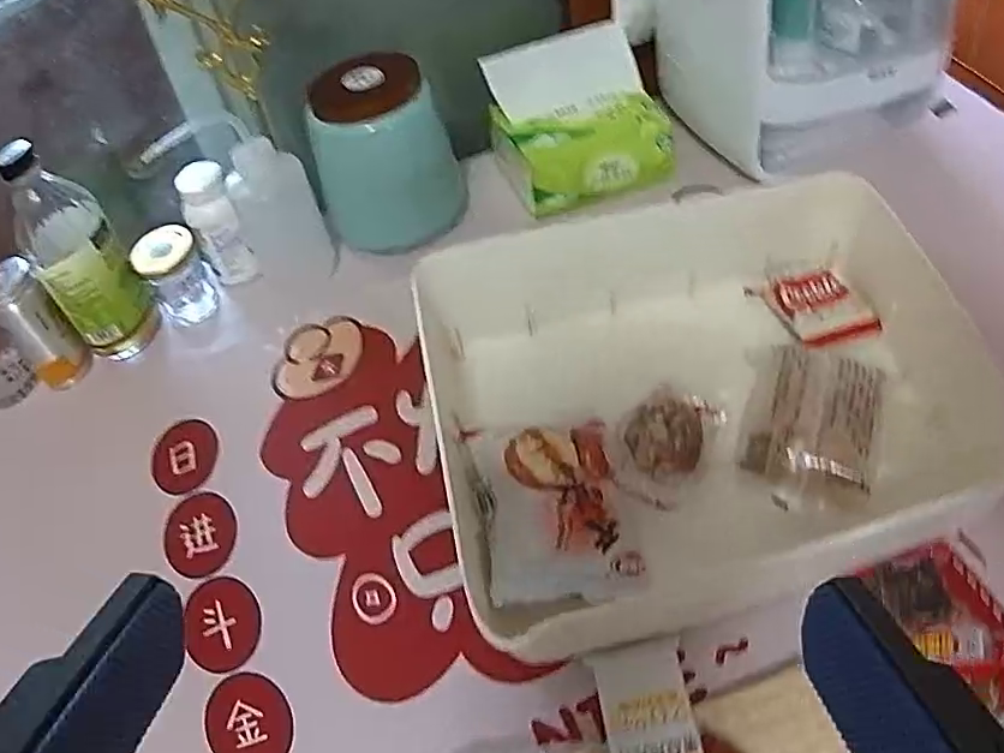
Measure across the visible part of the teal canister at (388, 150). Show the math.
Physical span ~ 9.7 cm
Edge pixels: (318, 174), (445, 132)
Apparent span = sqrt((445 - 318)**2 + (174 - 132)**2) = 134 px
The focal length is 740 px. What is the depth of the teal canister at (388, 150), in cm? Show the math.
Depth = focal length * physical span / apparent span = 740 * 9.7 / 134 = 53.6 cm
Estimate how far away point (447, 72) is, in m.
0.607
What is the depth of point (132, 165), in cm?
53.3
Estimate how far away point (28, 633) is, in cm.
40.6
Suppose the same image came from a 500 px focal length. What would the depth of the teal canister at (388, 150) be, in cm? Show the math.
Depth = focal length * physical span / apparent span = 500 * 9.7 / 134 = 36.2 cm
